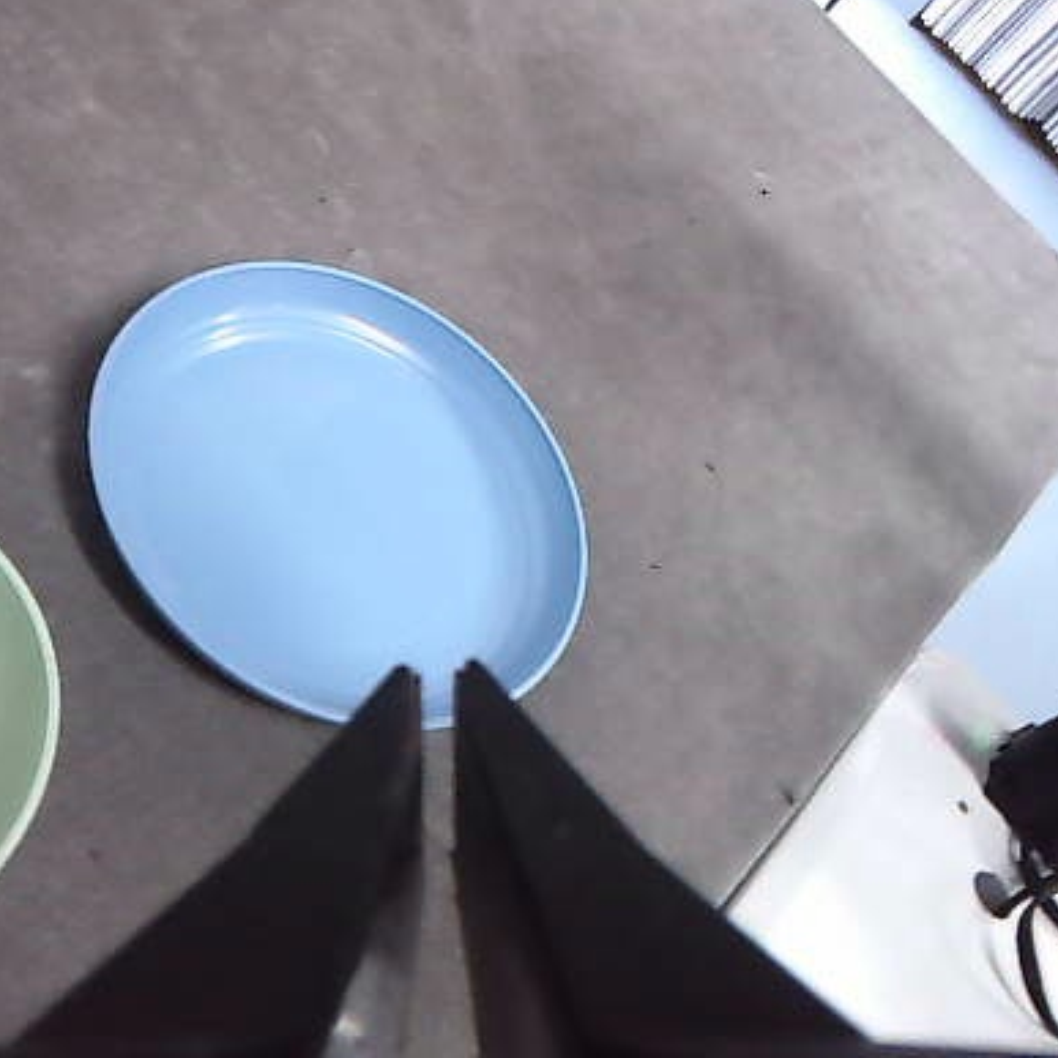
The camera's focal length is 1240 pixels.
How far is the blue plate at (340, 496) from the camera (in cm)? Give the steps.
Actual size: about 19.9 cm
Opposite edges: (146, 304), (529, 687)
Size in the image = sqrt((529 - 146)^2 + (687 - 304)^2) = 542 px
Distance = focal length * actual size / size in the image = 1240 * 19.9 / 542 = 45.5 cm
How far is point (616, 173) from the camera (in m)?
0.72
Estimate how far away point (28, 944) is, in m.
0.34
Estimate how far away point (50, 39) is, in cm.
55.9
